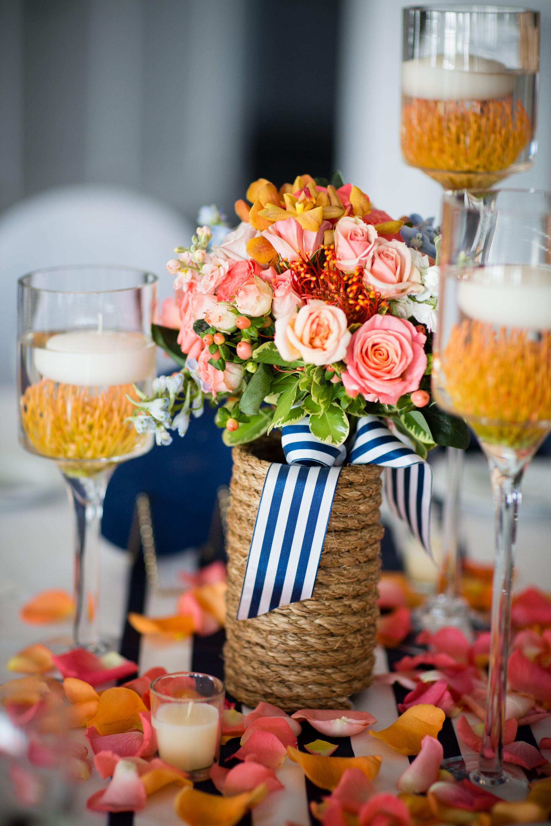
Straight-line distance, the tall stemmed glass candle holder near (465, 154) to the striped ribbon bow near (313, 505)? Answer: 33.0 cm
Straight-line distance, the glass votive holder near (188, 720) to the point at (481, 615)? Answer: 36.2 cm
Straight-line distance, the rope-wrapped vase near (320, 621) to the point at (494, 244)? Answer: 29.9 cm
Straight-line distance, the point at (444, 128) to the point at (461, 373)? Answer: 31.0 cm
